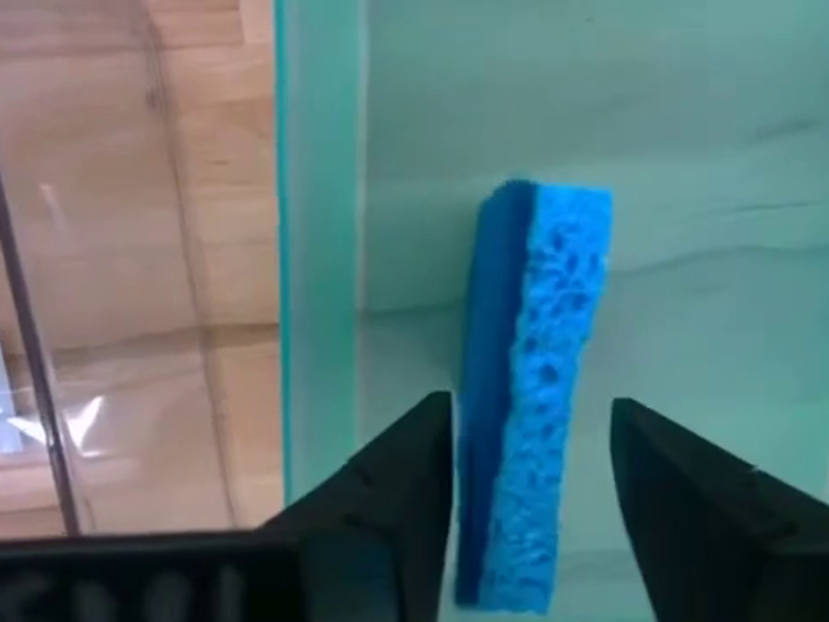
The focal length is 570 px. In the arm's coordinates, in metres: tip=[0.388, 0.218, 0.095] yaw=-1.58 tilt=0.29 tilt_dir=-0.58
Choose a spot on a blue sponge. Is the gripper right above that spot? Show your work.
Blue sponge: at (527, 387)
Spot straight below the gripper: (540, 420)
Offset right in the picture: about -0.008 m
Offset up in the picture: about 0.012 m
Picture right, in the arm's axes = (cos(yaw), sin(yaw)) = (cos(-1.58), sin(-1.58)) = (-0.009, -1.000)
Picture up, in the arm's axes = (-sin(yaw), cos(yaw)) = (1.000, -0.009)
Move = offset right * picture right + offset up * picture up = -0.008 * (-0.009, -1.000) + 0.012 * (1.000, -0.009) = (0.012, 0.008) m
Target = tip + move = (0.388, 0.218) + (0.012, 0.008) = (0.400, 0.226) m
Distance to move = sqrt(0.012^2 + 0.008^2) = 0.014 m
Lined up (within 0.02 m)? 0.014 < 0.02, so yes
